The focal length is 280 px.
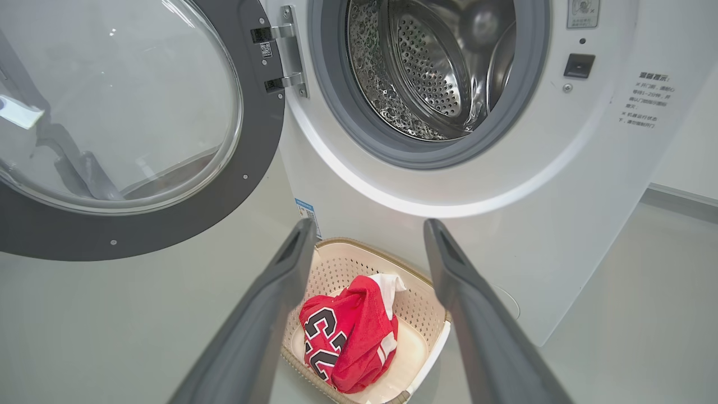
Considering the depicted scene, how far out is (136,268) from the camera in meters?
0.735

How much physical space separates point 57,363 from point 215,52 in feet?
2.300

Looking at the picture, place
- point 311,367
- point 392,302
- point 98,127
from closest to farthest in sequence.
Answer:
point 98,127
point 311,367
point 392,302

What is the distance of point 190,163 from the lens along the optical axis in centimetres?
37.7

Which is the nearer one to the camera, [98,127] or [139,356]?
[98,127]

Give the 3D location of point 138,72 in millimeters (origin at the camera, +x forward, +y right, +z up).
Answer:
(314, -262, 183)

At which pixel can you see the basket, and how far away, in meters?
[331,270], 0.570 meters

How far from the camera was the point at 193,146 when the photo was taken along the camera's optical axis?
0.374 metres

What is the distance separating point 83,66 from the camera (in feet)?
0.917

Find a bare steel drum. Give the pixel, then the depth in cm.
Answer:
(427, 73), 70.3 cm

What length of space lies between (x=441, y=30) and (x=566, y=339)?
0.726 metres

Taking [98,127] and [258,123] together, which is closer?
[98,127]

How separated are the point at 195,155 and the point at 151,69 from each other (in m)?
0.110

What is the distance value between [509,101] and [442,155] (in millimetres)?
106

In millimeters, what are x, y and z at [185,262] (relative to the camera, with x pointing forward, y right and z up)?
(742, -474, -100)

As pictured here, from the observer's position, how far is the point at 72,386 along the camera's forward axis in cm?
49.3

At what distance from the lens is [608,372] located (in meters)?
0.456

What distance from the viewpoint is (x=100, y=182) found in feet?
1.037

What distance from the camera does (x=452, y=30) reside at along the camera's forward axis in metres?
0.628
